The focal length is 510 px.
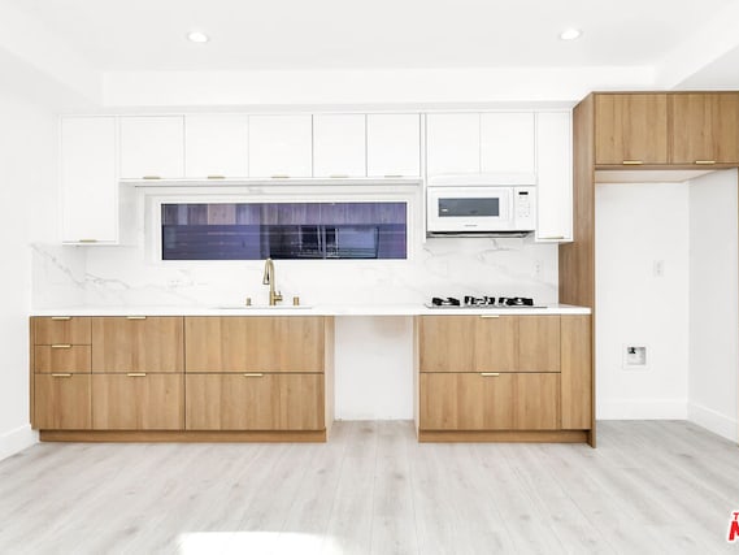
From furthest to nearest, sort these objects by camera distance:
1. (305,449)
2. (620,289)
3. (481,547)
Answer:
(620,289), (305,449), (481,547)

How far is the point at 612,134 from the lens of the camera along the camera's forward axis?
3264 mm

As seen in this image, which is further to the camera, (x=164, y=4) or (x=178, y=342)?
(x=178, y=342)

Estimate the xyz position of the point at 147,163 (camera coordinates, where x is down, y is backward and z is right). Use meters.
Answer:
(-0.82, -3.68, -1.59)

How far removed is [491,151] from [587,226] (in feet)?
2.76

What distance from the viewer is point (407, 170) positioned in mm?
3627

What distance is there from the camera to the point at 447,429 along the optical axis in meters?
3.36

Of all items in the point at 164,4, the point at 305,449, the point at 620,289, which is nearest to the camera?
the point at 164,4

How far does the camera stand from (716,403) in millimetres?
3549

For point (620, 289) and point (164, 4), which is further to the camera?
point (620, 289)

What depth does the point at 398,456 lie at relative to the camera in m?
3.15

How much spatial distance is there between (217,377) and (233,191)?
1478mm

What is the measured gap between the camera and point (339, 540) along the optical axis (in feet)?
7.02

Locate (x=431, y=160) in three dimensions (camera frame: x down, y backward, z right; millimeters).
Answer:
(-826, -3615, 441)

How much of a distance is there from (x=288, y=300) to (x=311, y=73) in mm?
1679

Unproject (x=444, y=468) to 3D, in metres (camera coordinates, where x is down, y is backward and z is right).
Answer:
(1.10, -2.94, 0.43)

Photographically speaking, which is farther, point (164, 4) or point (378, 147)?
point (378, 147)

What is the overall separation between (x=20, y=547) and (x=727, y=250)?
14.0 ft

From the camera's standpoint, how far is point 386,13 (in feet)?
9.10

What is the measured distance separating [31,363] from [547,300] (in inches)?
145

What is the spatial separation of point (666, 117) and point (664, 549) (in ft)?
8.30

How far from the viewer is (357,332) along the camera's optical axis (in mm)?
3985

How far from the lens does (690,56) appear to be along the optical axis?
3.07 m
